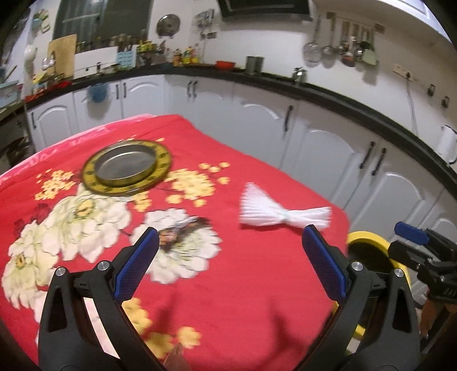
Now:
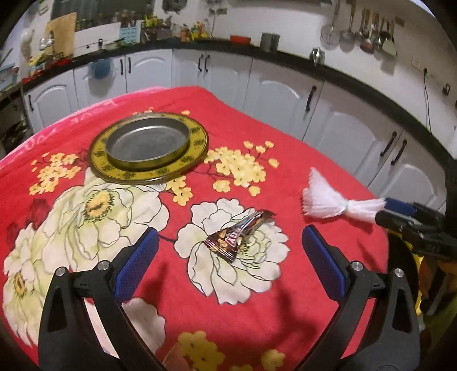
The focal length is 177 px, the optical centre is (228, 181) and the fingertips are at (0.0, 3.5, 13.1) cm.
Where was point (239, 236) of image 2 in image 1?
[175, 235]
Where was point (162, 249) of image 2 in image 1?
[120, 241]
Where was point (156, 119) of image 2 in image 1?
[134, 146]
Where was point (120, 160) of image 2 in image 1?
[104, 178]
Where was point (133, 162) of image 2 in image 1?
[113, 180]
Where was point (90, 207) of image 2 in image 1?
[78, 210]
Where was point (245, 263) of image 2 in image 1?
[180, 255]
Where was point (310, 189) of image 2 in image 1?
[244, 201]
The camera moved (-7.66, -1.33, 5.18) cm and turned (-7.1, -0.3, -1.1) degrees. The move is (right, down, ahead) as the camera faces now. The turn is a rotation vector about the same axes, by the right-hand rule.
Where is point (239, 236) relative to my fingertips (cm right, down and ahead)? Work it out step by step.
Same point in image 1: (175, 235)
Lens distortion: too large to triangulate
Depth ≈ 15.8 cm
Right of the camera ≈ 1.1 cm
Down from the camera ≈ 5.1 cm
Offset = (right, down, depth) - fingertips = (1.1, 5.1, 15.8) - (0.0, 3.5, 13.1) = (1.1, 1.6, 2.7) cm
Between the fingers? no
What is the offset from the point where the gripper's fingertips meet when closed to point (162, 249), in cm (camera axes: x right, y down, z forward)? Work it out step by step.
Same point in image 1: (120, 241)
Lens distortion: too large to triangulate
Depth ≈ 14.7 cm
Right of the camera ≈ -6.2 cm
Down from the camera ≈ 6.3 cm
Offset = (right, down, depth) - fingertips = (-6.2, 6.3, 14.7) - (0.0, 3.5, 13.1) = (-6.2, 2.8, 1.6) cm
Between the fingers? no
